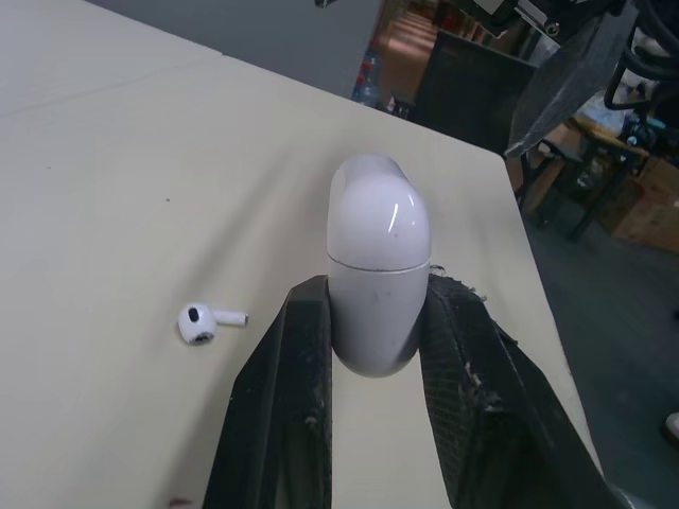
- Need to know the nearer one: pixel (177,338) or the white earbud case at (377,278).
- Of pixel (177,338) and the white earbud case at (377,278), the shallower in depth is the white earbud case at (377,278).
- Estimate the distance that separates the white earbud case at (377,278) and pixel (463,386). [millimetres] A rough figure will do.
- The segment joining the white earbud case at (377,278) and pixel (463,386) has a length of 23 mm.
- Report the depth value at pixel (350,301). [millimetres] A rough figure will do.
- Pixel (350,301) has a depth from the camera of 79 mm.
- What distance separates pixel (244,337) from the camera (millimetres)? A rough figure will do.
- Pixel (244,337) appears at a camera distance of 195 mm.
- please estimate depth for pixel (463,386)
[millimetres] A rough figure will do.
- The camera is separated from pixel (463,386) by 64 mm.
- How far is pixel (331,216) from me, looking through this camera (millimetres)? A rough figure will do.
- From the look of it, pixel (331,216) is 80 mm from the camera.
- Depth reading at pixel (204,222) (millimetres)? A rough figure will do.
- Relative to the camera, pixel (204,222) sits at a depth of 259 mm.
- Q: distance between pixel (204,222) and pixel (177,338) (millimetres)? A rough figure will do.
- The distance of pixel (204,222) from pixel (177,338) is about 95 mm.
